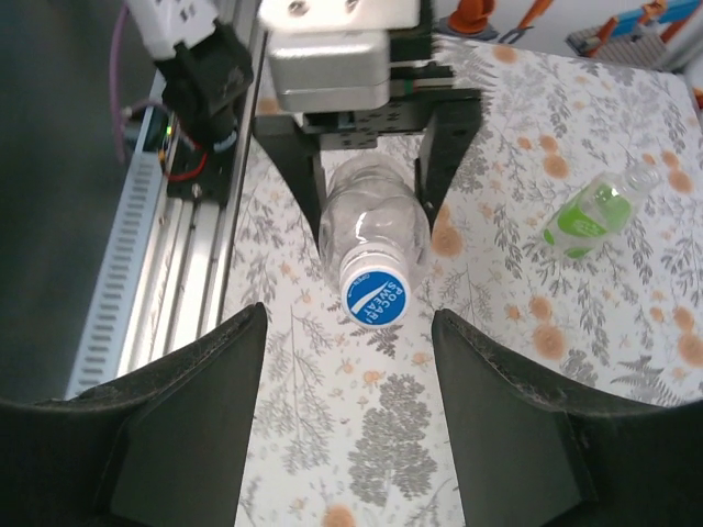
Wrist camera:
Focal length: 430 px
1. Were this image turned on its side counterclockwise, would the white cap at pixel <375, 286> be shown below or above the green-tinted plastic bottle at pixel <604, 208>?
below
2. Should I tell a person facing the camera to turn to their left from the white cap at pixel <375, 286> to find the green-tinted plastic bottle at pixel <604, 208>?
yes
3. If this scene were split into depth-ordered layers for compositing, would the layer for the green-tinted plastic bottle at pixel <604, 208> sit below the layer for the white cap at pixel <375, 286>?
yes
